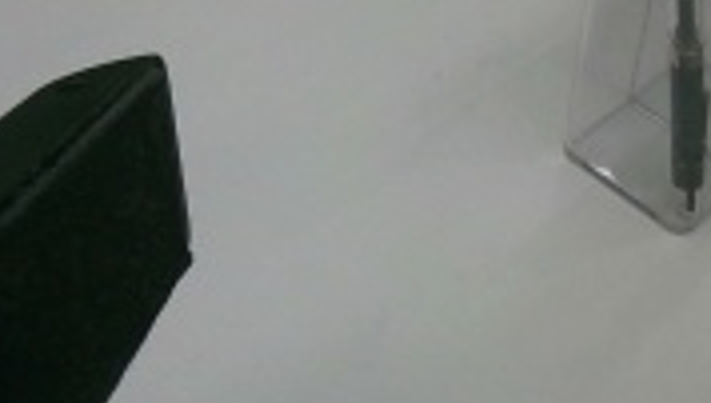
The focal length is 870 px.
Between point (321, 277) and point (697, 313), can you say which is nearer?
point (697, 313)

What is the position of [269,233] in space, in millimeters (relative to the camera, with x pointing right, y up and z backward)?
(-28, -11, -312)

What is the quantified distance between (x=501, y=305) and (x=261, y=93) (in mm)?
139

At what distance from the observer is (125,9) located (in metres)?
0.40

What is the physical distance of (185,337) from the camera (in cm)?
28.7

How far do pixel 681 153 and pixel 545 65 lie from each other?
102 mm

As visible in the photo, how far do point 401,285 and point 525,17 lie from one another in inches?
6.09

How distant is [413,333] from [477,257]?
36 mm

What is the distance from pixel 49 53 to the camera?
0.39 metres

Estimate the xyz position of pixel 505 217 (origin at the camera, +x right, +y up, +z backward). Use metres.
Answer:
(0.054, -0.006, -0.308)

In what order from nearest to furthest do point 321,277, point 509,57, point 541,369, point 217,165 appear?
point 541,369 < point 321,277 < point 217,165 < point 509,57

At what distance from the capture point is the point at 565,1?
0.39m

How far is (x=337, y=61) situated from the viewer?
37.0 centimetres

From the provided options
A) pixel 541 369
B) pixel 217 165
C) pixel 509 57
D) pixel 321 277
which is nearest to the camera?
pixel 541 369

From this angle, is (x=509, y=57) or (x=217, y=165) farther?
(x=509, y=57)

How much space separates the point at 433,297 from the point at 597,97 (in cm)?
8.8

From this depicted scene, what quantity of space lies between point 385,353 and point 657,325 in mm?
88

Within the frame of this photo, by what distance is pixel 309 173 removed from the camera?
1.078 ft

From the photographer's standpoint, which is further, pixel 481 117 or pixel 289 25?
pixel 289 25

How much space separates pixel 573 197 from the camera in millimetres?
310

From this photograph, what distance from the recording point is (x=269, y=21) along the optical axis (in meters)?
0.39

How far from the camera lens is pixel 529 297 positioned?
0.28 metres

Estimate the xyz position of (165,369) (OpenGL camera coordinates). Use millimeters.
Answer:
(-56, -50, -280)
